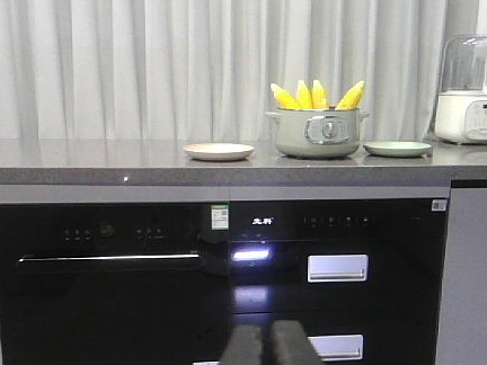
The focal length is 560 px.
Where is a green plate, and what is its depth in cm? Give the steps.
Position in the image: (397, 149)
Edge pixels: (364, 148), (431, 148)
Apparent size = 431 - 364 = 67 px
Actual size ~ 18.5 cm
Depth = focal length * actual size / apparent size = 560 * 18.5 / 67 = 154.6 cm
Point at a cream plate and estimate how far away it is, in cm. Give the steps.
Position in the image: (218, 151)
Edge pixels: (185, 152), (251, 152)
Apparent size = 251 - 185 = 66 px
Actual size ~ 17.6 cm
Depth = focal length * actual size / apparent size = 560 * 17.6 / 66 = 149.3 cm
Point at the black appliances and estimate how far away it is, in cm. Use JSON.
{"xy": [118, 301], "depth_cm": 143.8}
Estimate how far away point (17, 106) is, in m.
1.92
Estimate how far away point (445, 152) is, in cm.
170.0
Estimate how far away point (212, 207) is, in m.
1.42
